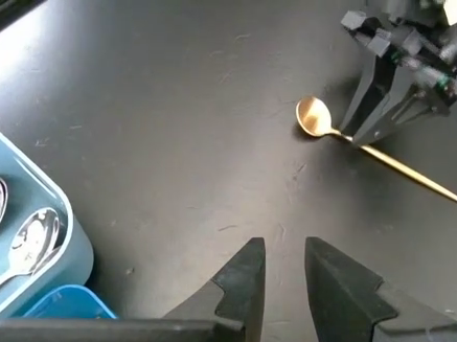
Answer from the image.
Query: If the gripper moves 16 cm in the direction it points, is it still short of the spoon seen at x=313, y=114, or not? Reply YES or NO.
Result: YES.
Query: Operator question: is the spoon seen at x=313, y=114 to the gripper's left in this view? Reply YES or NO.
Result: NO.
